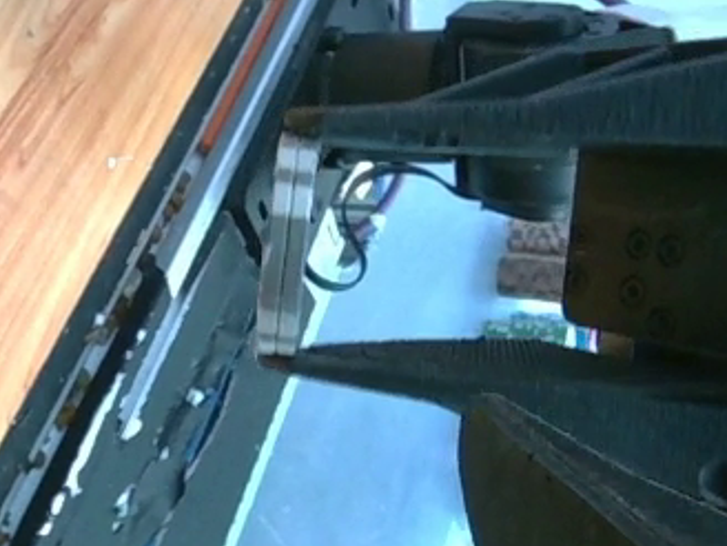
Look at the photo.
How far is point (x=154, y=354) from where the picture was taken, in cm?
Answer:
36.3 cm
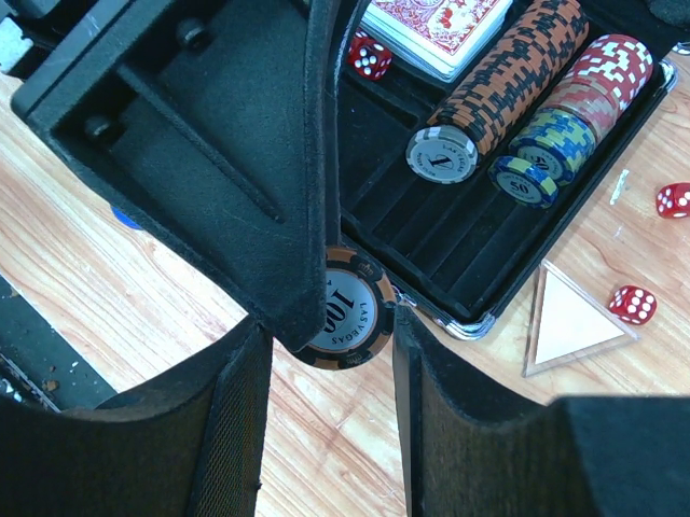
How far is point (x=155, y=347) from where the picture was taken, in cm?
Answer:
27.6 cm
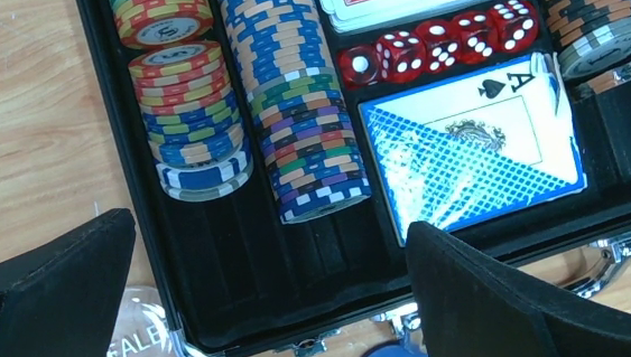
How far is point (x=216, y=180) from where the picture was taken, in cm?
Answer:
18.6 cm
